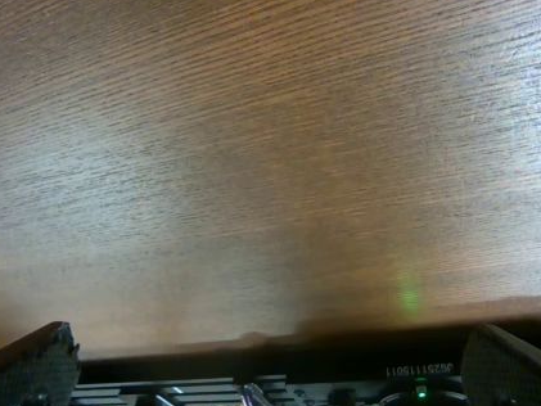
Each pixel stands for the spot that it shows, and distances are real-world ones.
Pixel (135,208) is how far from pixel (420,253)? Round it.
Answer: 6 inches
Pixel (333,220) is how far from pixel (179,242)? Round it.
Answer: 4 inches
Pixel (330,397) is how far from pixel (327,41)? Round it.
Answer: 10 inches
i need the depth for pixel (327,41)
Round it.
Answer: 6 inches
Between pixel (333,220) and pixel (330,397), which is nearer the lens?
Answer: pixel (333,220)
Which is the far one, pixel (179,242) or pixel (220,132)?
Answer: pixel (179,242)
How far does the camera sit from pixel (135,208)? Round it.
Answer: 9 inches
